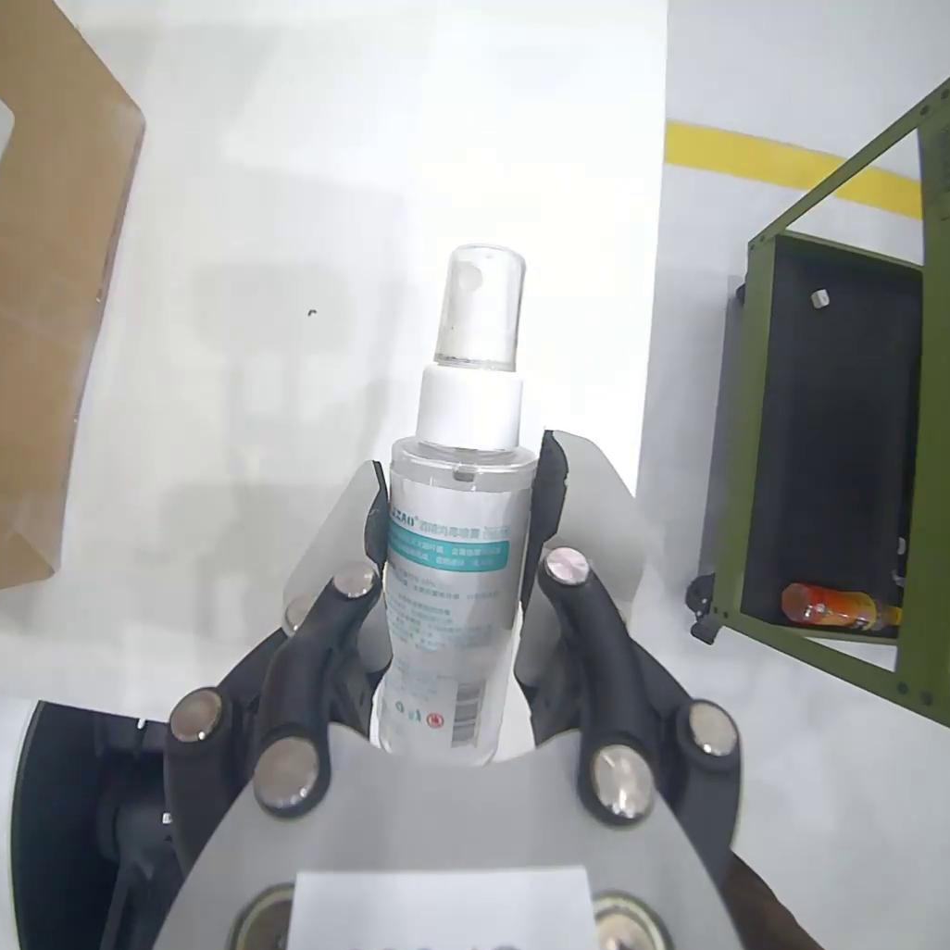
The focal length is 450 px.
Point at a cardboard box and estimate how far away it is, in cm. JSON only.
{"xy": [6, 222], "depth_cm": 15.6}
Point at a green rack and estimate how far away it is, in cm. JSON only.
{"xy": [854, 422], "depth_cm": 75.2}
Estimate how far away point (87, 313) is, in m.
0.205
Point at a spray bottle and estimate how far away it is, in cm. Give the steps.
Position in the image: (463, 477)
Edge pixels: (389, 494), (529, 512)
Size in the image = sqrt((529 - 389)**2 + (512 - 494)**2) = 141 px
Actual size ~ 3.5 cm
Distance from the camera = focal length * actual size / size in the image = 450 * 3.5 / 141 = 11.2 cm
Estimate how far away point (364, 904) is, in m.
0.049
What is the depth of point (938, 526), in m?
0.395
